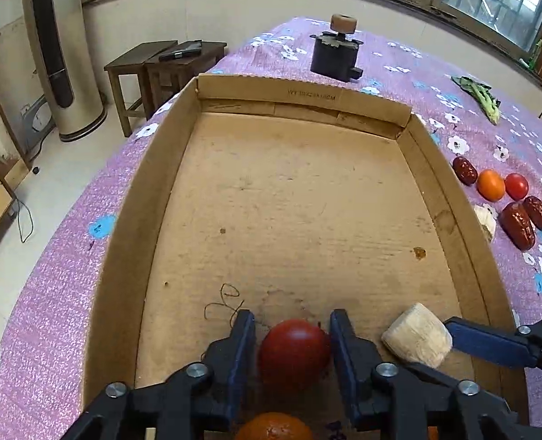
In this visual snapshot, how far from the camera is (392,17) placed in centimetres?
92.4

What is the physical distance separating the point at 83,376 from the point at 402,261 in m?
0.180

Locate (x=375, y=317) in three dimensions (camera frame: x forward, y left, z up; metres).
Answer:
(0.136, -0.056, -0.052)

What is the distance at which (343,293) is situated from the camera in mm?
143

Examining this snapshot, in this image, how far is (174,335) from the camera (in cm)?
12.0

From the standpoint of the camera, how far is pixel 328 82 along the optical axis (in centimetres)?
30.7

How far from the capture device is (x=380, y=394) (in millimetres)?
65

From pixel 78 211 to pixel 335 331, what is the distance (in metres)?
0.187

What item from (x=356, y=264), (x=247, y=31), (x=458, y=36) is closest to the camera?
(x=356, y=264)

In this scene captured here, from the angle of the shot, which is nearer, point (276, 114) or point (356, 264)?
point (356, 264)

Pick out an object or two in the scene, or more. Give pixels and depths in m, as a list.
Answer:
- wooden spool (343, 24): 0.279 m
- green vegetable (478, 97): 0.387 m
- red tomato (294, 351): 0.093 m
- cardboard box (305, 95): 0.226 m

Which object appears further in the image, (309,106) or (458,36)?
(458,36)

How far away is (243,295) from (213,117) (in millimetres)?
164

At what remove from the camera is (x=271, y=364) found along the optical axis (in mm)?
94

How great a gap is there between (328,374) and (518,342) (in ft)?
0.322

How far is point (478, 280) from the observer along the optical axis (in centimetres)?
13.8

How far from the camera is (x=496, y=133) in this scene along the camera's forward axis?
1.072ft

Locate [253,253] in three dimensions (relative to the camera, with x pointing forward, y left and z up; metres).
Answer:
(0.152, 0.009, -0.018)
